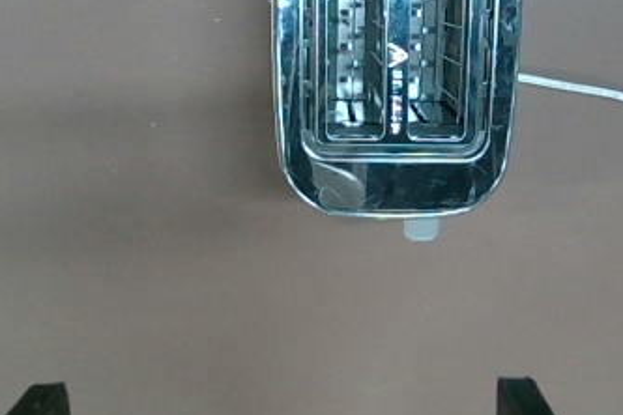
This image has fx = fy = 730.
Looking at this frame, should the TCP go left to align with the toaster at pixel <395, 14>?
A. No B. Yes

A

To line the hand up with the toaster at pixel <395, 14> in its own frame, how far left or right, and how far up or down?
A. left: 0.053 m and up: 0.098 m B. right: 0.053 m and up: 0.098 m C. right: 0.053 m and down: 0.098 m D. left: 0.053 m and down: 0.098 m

B

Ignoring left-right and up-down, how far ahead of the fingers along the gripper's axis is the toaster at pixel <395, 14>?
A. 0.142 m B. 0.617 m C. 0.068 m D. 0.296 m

D

